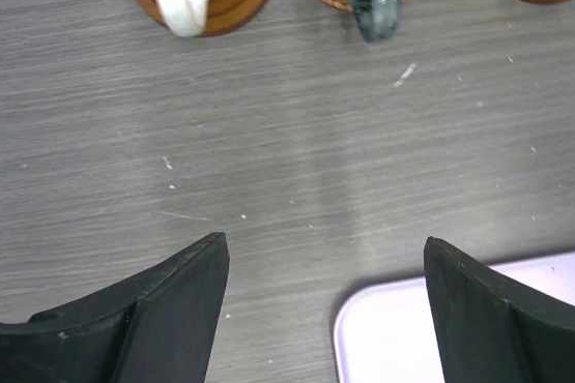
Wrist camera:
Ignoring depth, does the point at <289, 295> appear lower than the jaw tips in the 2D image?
Yes.
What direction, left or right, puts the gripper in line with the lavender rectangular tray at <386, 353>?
From what I can see, right.
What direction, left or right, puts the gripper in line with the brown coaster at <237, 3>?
From what I can see, left.
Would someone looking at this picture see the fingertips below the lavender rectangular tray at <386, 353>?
No.
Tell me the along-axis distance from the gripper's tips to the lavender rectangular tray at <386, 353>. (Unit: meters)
Estimated 0.019 meters.
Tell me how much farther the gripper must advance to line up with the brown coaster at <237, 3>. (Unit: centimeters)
20.6 centimeters from the fingertips.
